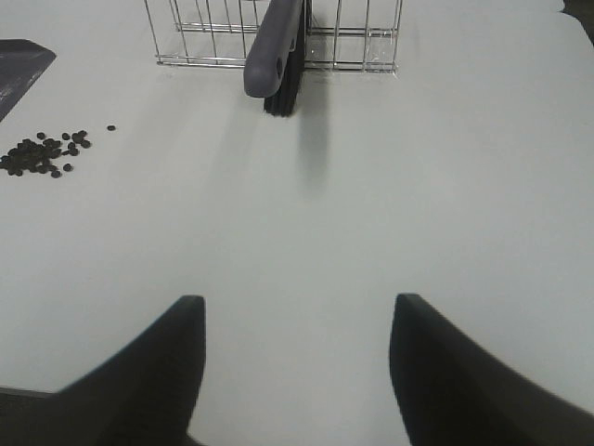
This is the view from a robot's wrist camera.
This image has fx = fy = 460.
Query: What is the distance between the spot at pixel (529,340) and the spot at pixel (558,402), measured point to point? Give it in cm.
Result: 32 centimetres.
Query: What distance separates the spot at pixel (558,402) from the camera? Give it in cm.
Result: 7 centimetres.
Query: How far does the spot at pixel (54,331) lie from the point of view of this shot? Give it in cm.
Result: 36 centimetres.
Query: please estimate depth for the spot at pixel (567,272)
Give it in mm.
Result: 388 millimetres.
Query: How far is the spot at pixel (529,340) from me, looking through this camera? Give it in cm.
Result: 35 centimetres.
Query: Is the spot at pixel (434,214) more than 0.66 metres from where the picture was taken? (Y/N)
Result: N.
